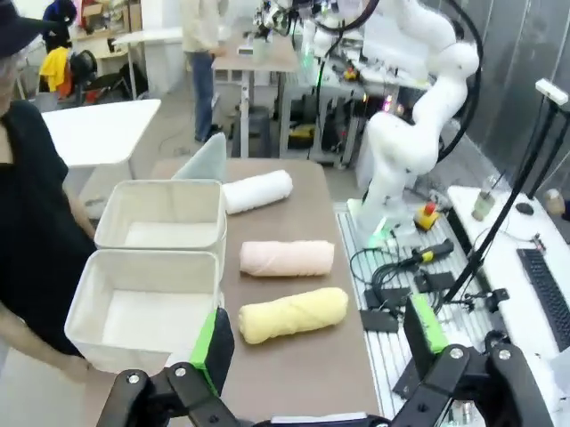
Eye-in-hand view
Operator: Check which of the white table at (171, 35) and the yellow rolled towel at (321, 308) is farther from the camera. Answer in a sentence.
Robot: It's the white table.
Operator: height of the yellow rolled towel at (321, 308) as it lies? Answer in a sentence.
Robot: Its top is 7.6 cm up.
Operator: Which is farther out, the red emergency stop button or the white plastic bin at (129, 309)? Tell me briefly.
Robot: the red emergency stop button
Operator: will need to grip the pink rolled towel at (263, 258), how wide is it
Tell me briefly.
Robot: roughly 7.7 cm
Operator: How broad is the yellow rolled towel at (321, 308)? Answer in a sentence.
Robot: My estimate is 7.5 cm.
